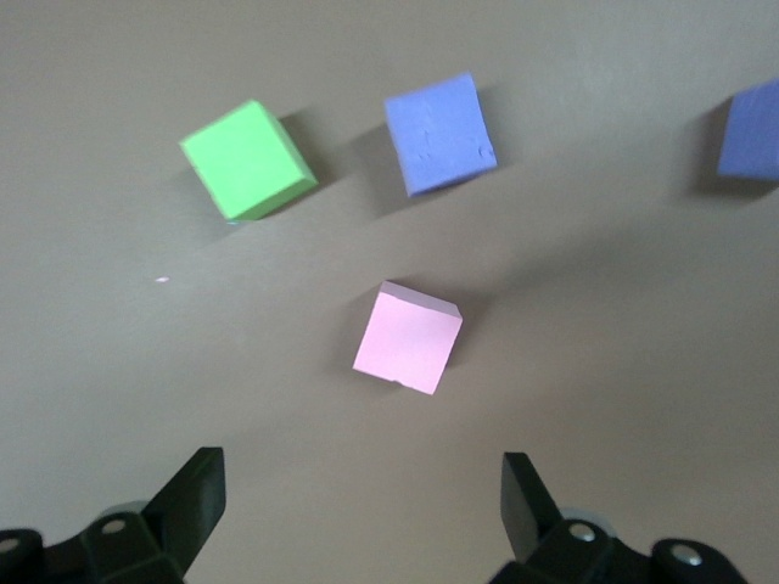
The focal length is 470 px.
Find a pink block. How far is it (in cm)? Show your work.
Position in the image: (412, 329)
Edges: (368, 324), (449, 352)
Size in pixels = sqrt((449 - 368)^2 + (352 - 324)^2) = 86 px
Physical size ≈ 6.0 cm
Depth = focal length * physical size / size in pixels = 470 * 6.0 / 86 = 32.8 cm
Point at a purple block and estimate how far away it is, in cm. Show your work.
Position in the image: (436, 122)
Edges: (426, 86), (453, 181)
Size in pixels = sqrt((453 - 426)^2 + (181 - 86)^2) = 99 px
Physical size ≈ 6.3 cm
Depth = focal length * physical size / size in pixels = 470 * 6.3 / 99 = 29.9 cm
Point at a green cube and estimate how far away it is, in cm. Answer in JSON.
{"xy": [245, 157], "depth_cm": 31.1}
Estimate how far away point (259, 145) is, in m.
0.310
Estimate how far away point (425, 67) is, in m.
0.357
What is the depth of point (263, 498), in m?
0.420
